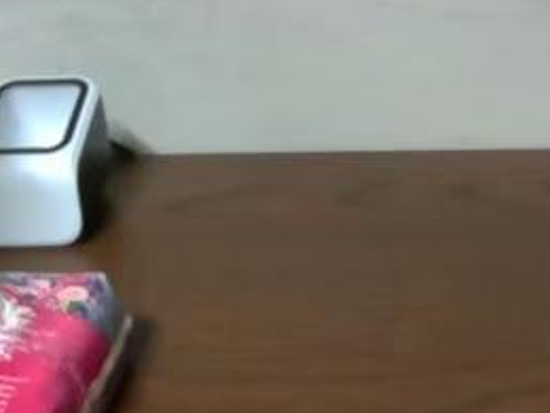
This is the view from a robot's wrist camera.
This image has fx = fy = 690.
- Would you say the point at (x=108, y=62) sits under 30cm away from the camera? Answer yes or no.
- no
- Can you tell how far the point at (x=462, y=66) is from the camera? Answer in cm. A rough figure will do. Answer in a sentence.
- The range from the camera to the point at (x=462, y=66) is 56cm.
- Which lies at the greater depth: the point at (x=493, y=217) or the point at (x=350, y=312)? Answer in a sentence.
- Of the point at (x=493, y=217) and the point at (x=350, y=312), the one with the larger depth is the point at (x=493, y=217).
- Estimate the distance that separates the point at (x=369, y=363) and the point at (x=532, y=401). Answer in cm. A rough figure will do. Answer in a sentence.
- The point at (x=532, y=401) lies at a distance from the point at (x=369, y=363) of about 8cm.
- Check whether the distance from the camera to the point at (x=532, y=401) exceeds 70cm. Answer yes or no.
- no
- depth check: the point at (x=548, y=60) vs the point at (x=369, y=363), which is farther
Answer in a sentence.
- Between the point at (x=548, y=60) and the point at (x=369, y=363), the more distant from the lens is the point at (x=548, y=60).
